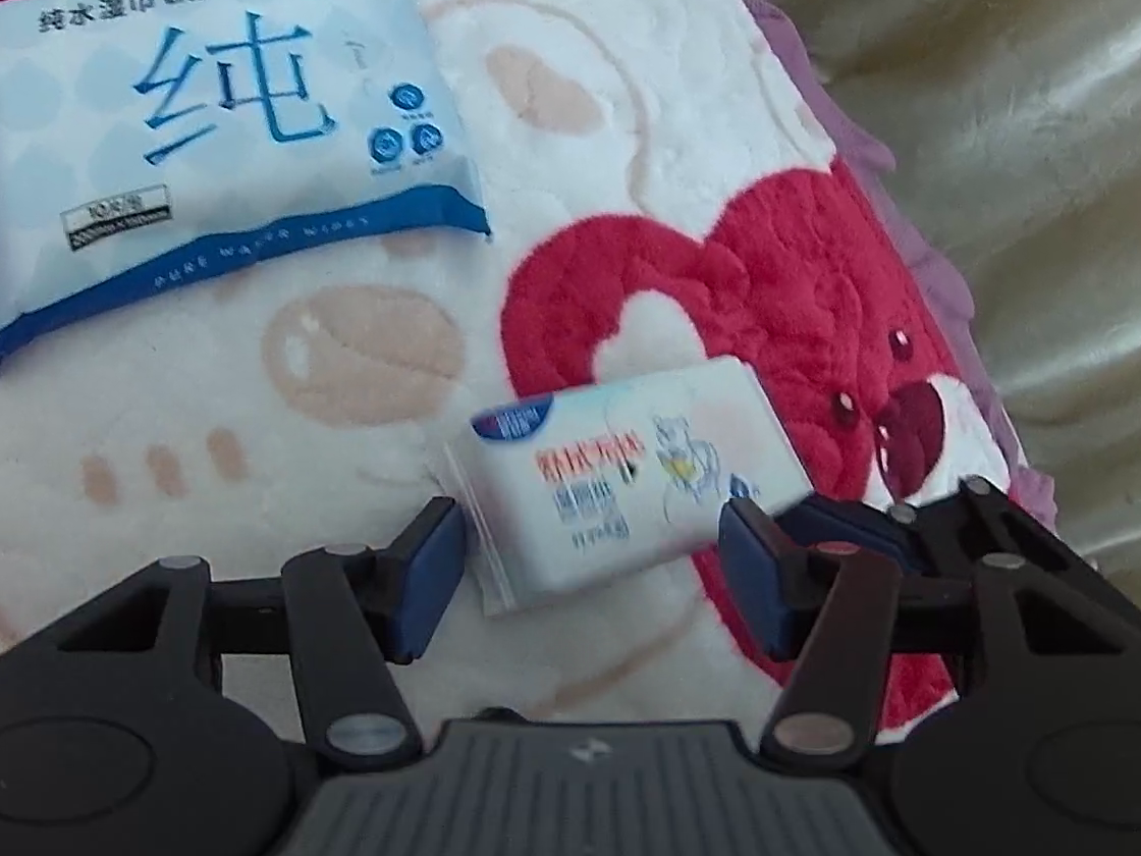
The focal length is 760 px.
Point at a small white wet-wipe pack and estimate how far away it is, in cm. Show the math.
Pixel: (581, 487)
Opposite edges: (597, 385), (653, 564)
Size in the image = √((653 − 597)² + (564 − 385)²) = 188 px
True size ≈ 4.2 cm
Distance from the camera = focal length × true size / size in the image = 760 × 4.2 / 188 = 17.0 cm
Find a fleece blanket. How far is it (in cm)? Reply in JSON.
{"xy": [677, 206], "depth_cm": 22.8}
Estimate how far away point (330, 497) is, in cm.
14.8
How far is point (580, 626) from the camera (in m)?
0.168
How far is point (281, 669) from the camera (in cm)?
12.8
